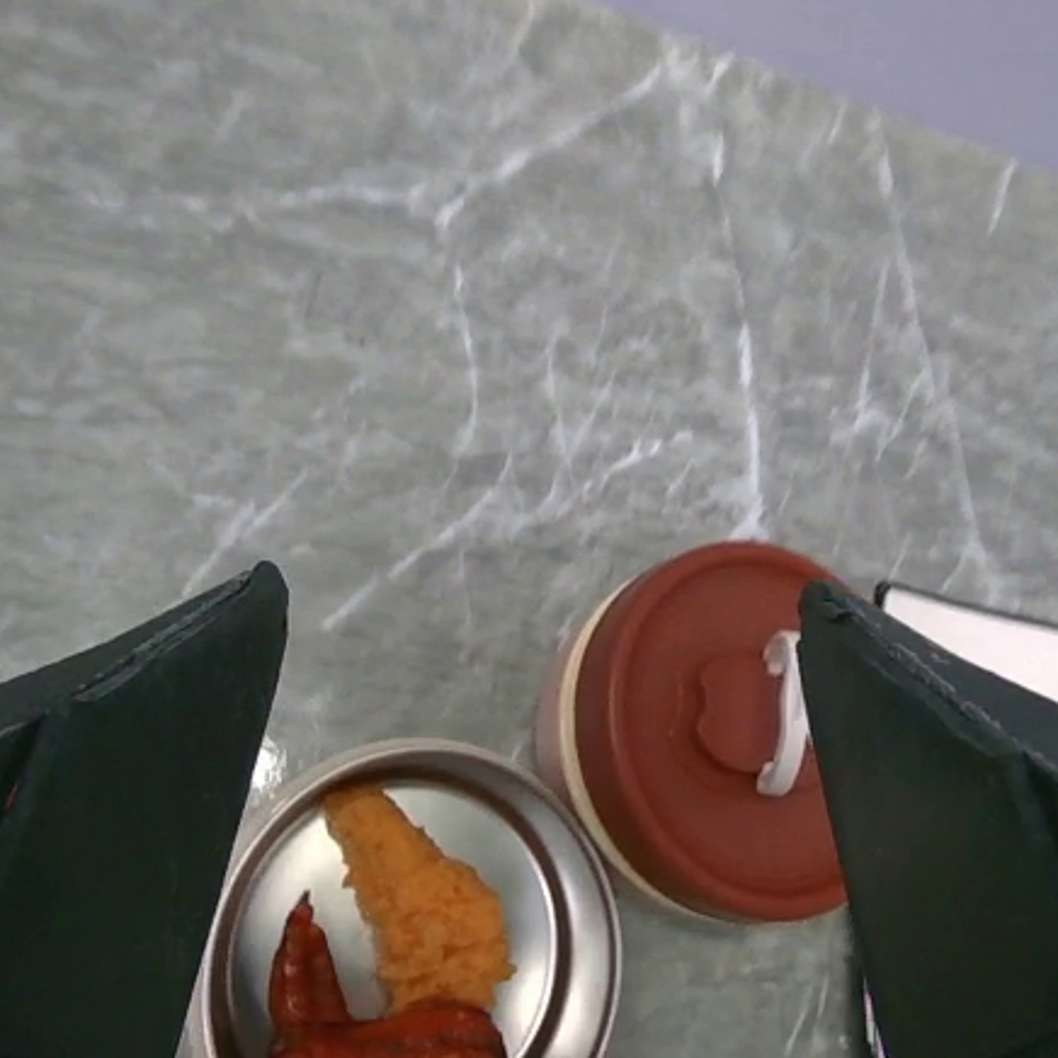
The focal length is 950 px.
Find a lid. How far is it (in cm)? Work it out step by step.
Position in the image: (690, 719)
Edges: (699, 548), (713, 914)
Span in the image = √((713 − 699)² + (914 − 548)²) = 366 px
Physical span ≈ 10.6 cm
Depth = focal length × physical span ÷ span in the image = 950 × 10.6 ÷ 366 = 27.5 cm
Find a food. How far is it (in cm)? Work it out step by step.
Position in the image: (438, 920)
Edges: (395, 804), (458, 1000)
Span in the image = √((458 − 395)² + (1000 − 804)²) = 206 px
Physical span ≈ 5.6 cm
Depth = focal length × physical span ÷ span in the image = 950 × 5.6 ÷ 206 = 25.8 cm
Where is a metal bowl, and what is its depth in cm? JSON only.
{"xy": [491, 816], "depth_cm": 29.9}
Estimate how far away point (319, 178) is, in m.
0.389
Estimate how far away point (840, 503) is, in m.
0.412
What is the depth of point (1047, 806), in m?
0.071
